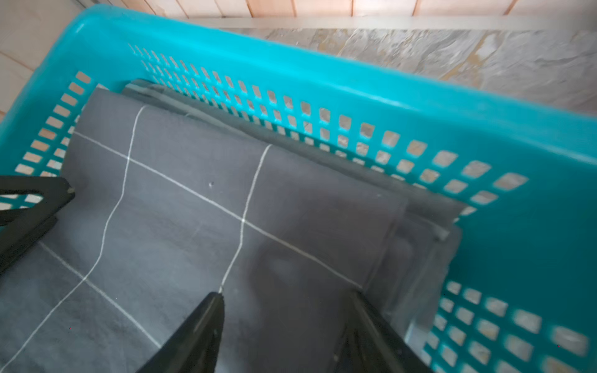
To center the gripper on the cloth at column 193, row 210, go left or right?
Left.

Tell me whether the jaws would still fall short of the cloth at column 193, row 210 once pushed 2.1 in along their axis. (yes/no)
no

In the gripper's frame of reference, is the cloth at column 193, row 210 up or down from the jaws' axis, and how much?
0.8 in up.

